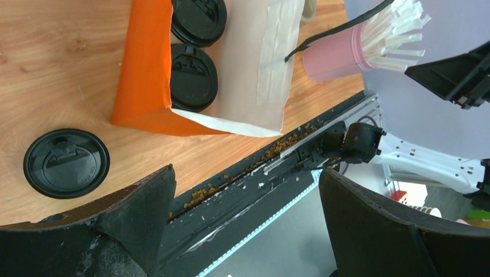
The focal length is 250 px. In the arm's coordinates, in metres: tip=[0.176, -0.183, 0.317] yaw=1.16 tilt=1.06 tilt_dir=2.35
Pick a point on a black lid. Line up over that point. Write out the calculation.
Black lid: at (67, 161)
Going straight down, the gripper lands at: (141, 158)
Offset right in the picture ≈ -0.097 m
Offset up in the picture ≈ -0.004 m
Picture right, in the arm's axes = (cos(yaw), sin(yaw)) = (cos(1.16), sin(1.16)) = (0.399, 0.917)
Picture up, in the arm's axes = (-sin(yaw), cos(yaw)) = (-0.917, 0.399)
Move = offset right * picture right + offset up * picture up = -0.097 * (0.399, 0.917) + (-0.004) * (-0.917, 0.399) = (-0.035, -0.091) m
New position = tip + move = (0.176, -0.183) + (-0.035, -0.091) = (0.141, -0.274) m
Distance to move = sqrt((-0.035)^2 + (-0.091)^2) = 0.097 m
Lined up to begin with (within 0.02 m)? 0.097 >= 0.02, so no
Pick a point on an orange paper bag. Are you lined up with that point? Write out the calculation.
Orange paper bag: at (252, 47)
Going straight down, the gripper lands at: (141, 158)
Offset right in the picture ≈ 0.077 m
Offset up in the picture ≈ 0.133 m
Picture right, in the arm's axes = (cos(yaw), sin(yaw)) = (cos(1.16), sin(1.16)) = (0.399, 0.917)
Picture up, in the arm's axes = (-sin(yaw), cos(yaw)) = (-0.917, 0.399)
Move = offset right * picture right + offset up * picture up = 0.077 * (0.399, 0.917) + 0.133 * (-0.917, 0.399) = (-0.091, 0.124) m
New position = tip + move = (0.176, -0.183) + (-0.091, 0.124) = (0.085, -0.059) m
Distance to move = sqrt((-0.091)^2 + 0.124^2) = 0.154 m
Lined up (within 0.02 m)? 0.154 >= 0.02, so no
